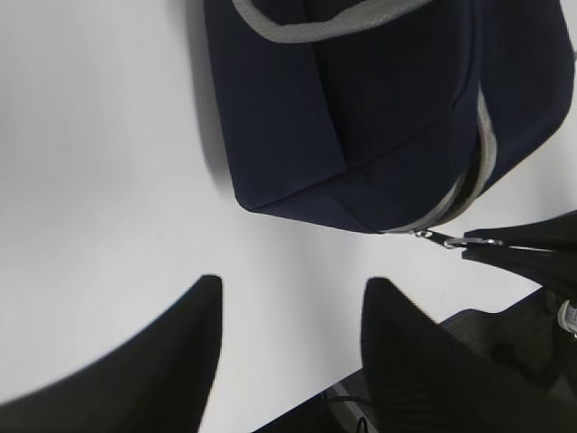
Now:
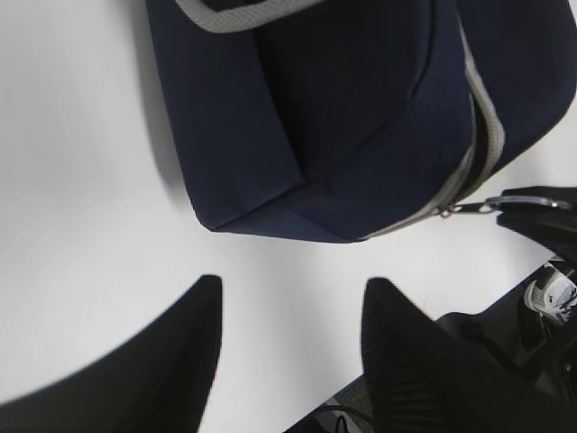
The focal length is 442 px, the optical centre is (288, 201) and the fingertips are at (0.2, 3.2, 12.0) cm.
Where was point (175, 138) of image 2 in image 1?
[221, 129]
